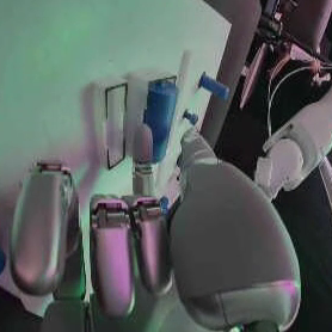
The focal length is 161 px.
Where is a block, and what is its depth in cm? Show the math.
Location: (160, 115)
Edge pixels: (143, 116), (172, 121)
Span in the image = √((172 - 143)² + (121 - 116)²) = 29 px
True span ≈ 2.4 cm
Depth = focal length × true span / span in the image = 161 × 2.4 / 29 = 13.3 cm
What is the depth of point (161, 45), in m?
0.124
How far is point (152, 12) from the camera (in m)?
0.097
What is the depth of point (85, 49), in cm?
7.3
